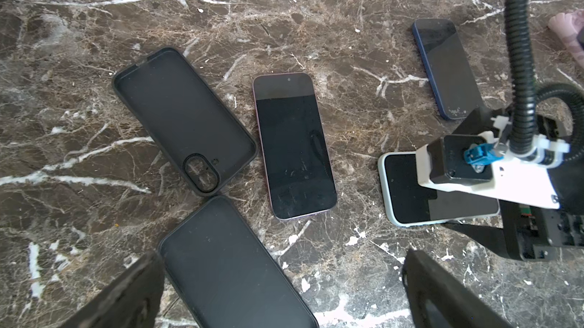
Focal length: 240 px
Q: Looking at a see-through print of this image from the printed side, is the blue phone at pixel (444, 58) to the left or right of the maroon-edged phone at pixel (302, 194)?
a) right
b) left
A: a) right
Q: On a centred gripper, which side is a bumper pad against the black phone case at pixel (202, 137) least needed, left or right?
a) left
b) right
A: b) right
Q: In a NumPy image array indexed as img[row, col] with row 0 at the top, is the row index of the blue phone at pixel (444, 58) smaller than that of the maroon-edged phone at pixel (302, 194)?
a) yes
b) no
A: a) yes
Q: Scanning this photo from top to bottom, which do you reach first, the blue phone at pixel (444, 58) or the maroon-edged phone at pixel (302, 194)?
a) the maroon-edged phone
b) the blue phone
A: b) the blue phone
